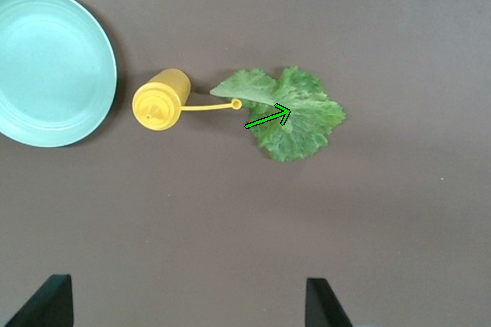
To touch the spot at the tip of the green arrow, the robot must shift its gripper 10.3 cm right, 5.8 cm up and 35.0 cm forward.
